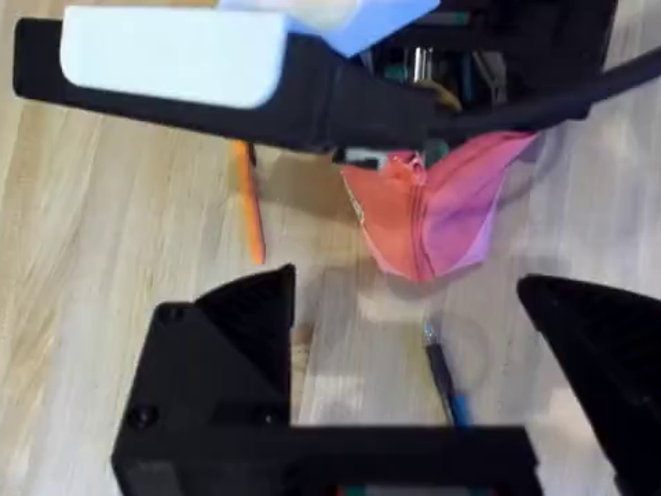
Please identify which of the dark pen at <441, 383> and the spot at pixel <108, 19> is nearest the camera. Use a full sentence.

Comparing the dark pen at <441, 383> with the spot at pixel <108, 19>, the nearer to the camera is the spot at pixel <108, 19>.

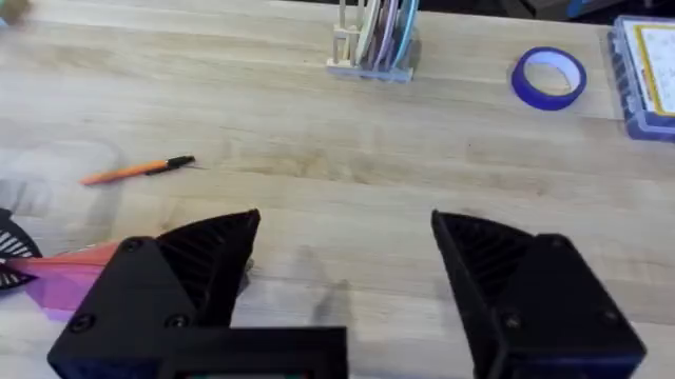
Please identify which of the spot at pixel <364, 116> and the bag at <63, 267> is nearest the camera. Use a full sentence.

Comparing the spot at pixel <364, 116> with the bag at <63, 267>, the nearer to the camera is the bag at <63, 267>.

